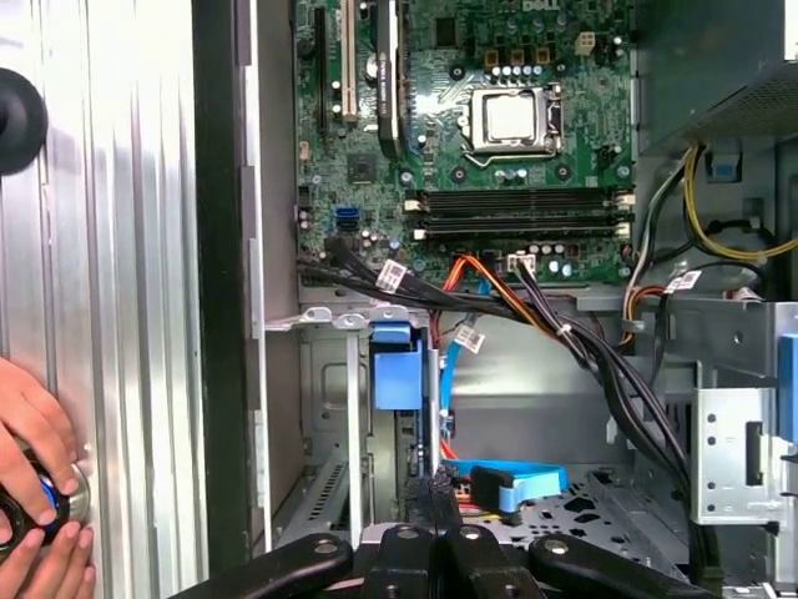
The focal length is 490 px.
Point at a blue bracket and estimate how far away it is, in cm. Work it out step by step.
Position in the image: (397, 362)
Opposite edges: (396, 322), (398, 409)
Size in pixels = √((398 − 396)² + (409 − 322)²) = 87 px
Physical size ≈ 4.0 cm
Depth = focal length × physical size / size in pixels = 490 × 4.0 / 87 = 22.5 cm
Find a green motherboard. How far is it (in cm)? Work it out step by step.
Position in the image: (486, 149)
Opposite edges: (297, 142), (631, 142)
Size in pixels = 631 − 297 = 334 px
Physical size ≈ 24.3 cm
Depth = focal length × physical size / size in pixels = 490 × 24.3 / 334 = 35.6 cm
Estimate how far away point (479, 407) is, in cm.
38.2
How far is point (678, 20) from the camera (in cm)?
30.2
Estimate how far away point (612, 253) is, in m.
0.358
